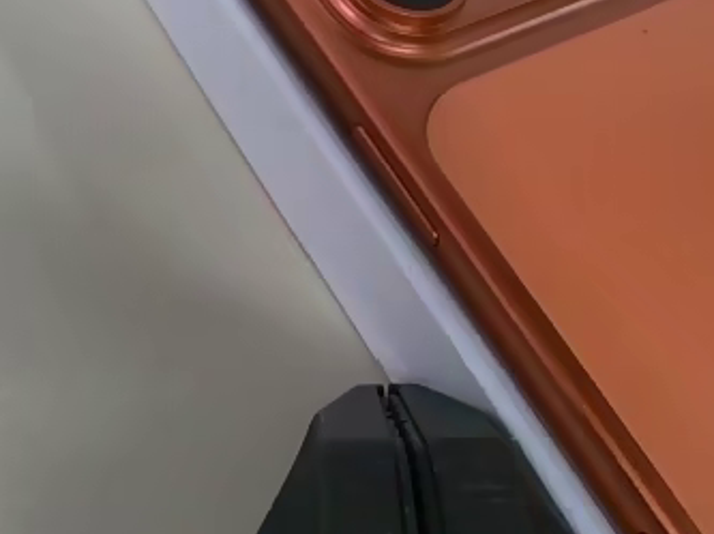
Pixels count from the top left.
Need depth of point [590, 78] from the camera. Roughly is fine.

104 mm

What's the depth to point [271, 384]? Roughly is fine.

104 mm

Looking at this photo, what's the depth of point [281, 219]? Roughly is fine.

115 mm

